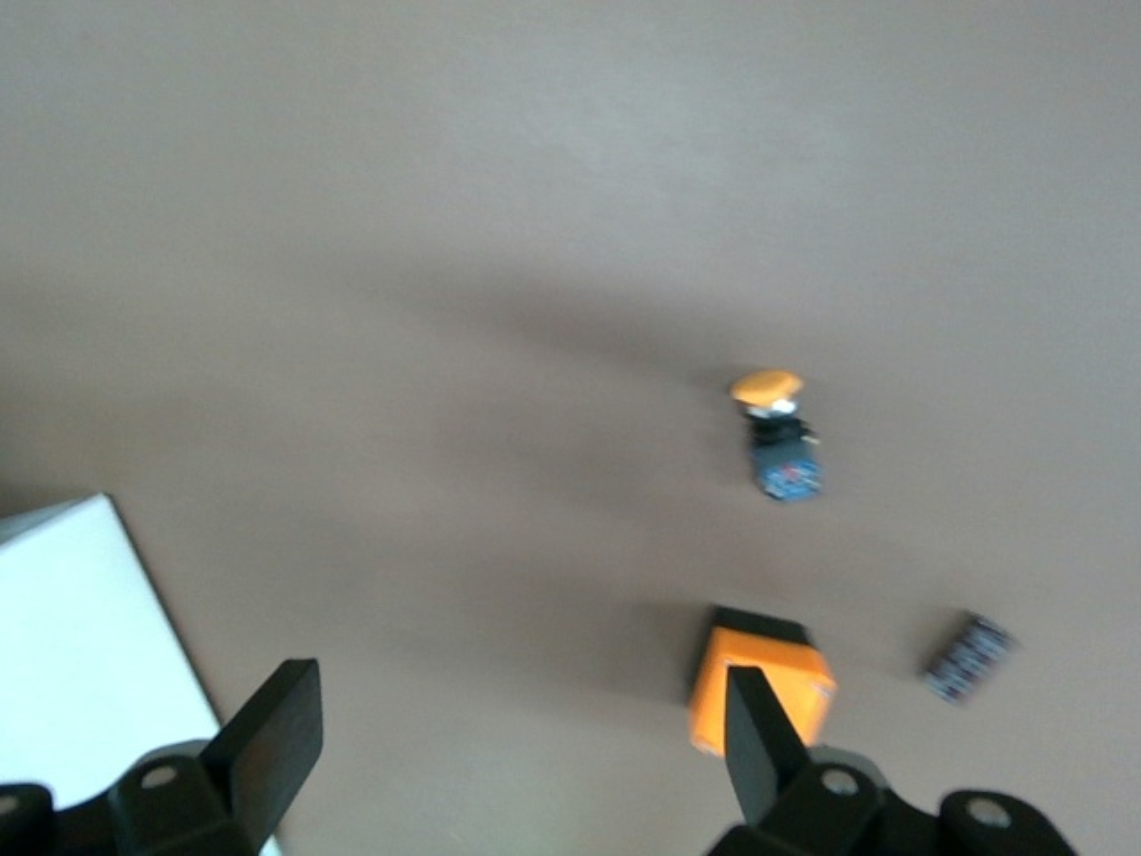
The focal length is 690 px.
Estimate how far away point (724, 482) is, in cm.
47.6
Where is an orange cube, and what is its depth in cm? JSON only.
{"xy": [796, 687], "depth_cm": 44.9}
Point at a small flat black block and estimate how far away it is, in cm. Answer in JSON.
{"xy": [968, 657], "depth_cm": 49.1}
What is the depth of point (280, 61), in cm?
41.2
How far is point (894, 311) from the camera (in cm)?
43.4
